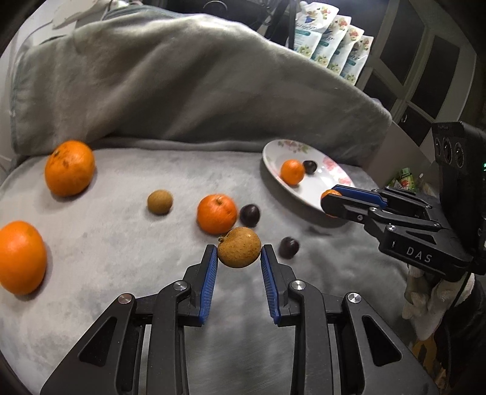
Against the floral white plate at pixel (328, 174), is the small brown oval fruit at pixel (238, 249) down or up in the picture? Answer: down
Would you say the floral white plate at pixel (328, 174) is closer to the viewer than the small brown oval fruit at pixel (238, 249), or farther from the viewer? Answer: farther
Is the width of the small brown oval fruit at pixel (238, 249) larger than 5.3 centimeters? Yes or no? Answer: no
